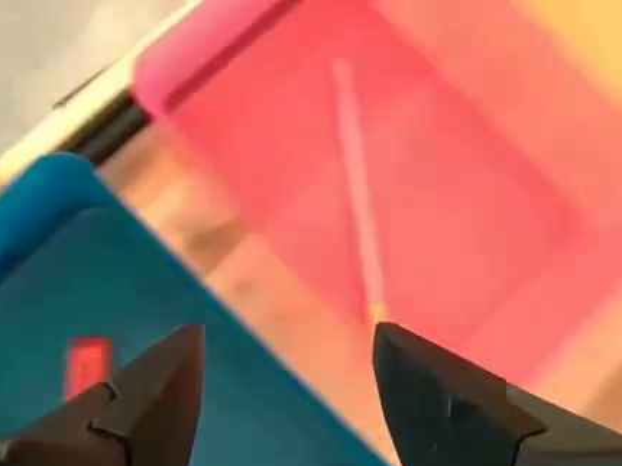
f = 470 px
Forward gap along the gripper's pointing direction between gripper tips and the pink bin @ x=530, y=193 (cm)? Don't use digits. Twenty-one centimetres.
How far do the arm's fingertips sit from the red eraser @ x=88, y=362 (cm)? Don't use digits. Twenty centimetres.
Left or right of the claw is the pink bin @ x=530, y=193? Right.
